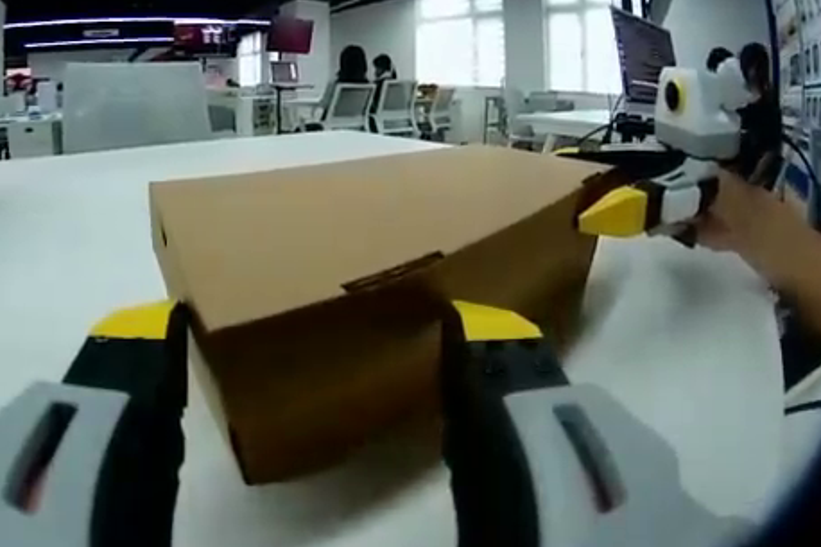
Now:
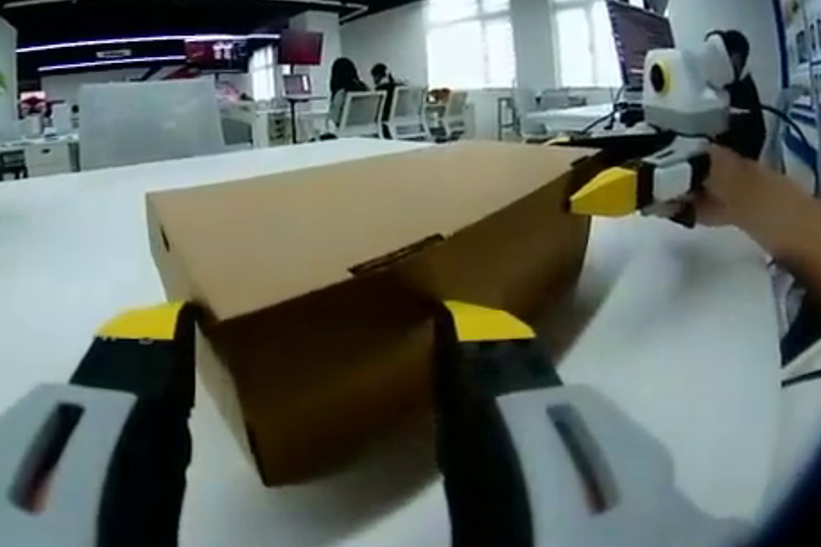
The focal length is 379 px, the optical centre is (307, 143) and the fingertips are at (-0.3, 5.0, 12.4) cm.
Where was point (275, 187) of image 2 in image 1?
[274, 184]
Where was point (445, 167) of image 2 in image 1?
[449, 174]
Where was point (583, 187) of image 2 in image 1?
[593, 205]
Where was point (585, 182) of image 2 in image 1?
[595, 200]
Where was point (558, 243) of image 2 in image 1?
[562, 258]
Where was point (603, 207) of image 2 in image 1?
[611, 227]
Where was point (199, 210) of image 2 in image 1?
[194, 206]
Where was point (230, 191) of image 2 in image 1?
[228, 186]
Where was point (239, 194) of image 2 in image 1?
[237, 190]
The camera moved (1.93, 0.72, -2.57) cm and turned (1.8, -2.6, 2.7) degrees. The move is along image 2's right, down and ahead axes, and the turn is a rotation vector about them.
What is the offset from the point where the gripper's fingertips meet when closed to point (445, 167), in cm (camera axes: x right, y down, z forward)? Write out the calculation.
Same point in image 1: (449, 174)
Lens distortion: too large to triangulate
Depth by eye: about 23.2 cm
Right of the camera: about 8.8 cm
Down from the camera: about 1.6 cm
From the fingertips = (right, down, depth) - fingertips = (8.8, 1.6, 23.2) - (-0.3, 5.0, 12.4) = (9.1, -3.4, 10.8) cm
Between the fingers? no
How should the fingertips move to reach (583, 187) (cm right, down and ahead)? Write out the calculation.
Same point in image 1: (593, 205)
Lens distortion: too large to triangulate
Depth by eye: about 18.9 cm
Right of the camera: about 17.2 cm
Down from the camera: about 2.7 cm
From the fingertips = (right, down, depth) - fingertips = (17.2, 2.7, 18.9) - (-0.3, 5.0, 12.4) = (17.5, -2.3, 6.5) cm
Between the fingers? no
